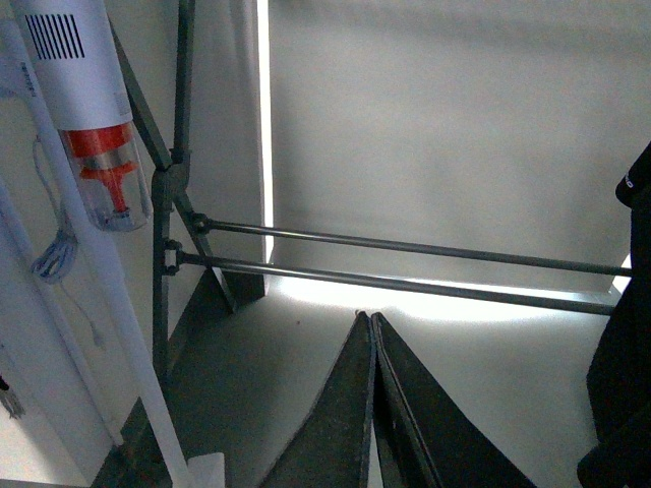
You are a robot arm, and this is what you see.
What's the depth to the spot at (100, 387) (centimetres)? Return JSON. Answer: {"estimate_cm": 100.0}
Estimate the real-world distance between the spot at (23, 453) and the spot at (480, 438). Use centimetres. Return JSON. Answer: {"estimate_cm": 104.8}
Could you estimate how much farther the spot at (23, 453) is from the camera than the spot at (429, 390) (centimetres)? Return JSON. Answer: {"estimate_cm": 73.7}
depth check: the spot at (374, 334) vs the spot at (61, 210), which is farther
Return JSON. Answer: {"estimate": "spot at (61, 210)"}
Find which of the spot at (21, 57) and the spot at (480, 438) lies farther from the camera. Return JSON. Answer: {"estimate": "spot at (21, 57)"}
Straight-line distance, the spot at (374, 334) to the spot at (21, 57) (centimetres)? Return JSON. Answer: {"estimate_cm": 60.0}
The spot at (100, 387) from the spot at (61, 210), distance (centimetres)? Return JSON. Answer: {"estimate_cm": 56.8}
